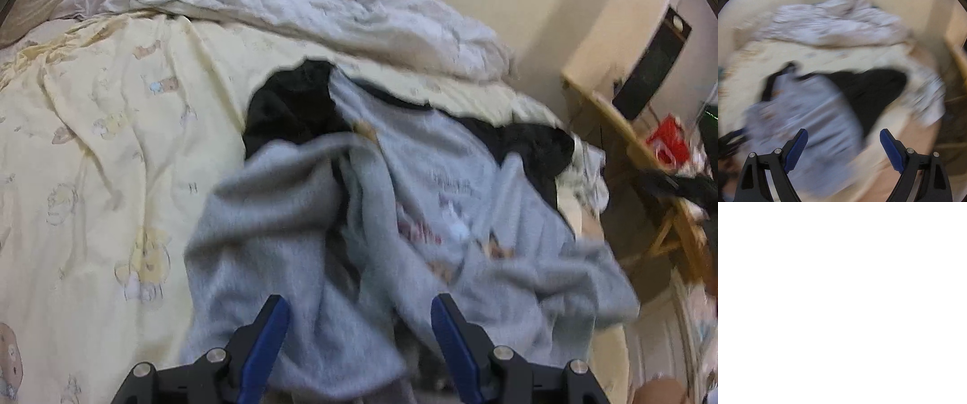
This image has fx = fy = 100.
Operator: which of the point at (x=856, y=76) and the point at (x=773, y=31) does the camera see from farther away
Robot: The point at (x=773, y=31)
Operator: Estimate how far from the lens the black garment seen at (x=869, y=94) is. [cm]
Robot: 28.6 centimetres
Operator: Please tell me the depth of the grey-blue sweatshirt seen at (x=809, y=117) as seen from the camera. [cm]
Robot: 29.2 centimetres
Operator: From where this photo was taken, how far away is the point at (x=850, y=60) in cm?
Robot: 41.1 centimetres
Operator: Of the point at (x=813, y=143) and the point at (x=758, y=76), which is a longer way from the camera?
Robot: The point at (x=758, y=76)
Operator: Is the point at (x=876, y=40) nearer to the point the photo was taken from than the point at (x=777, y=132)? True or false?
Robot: False
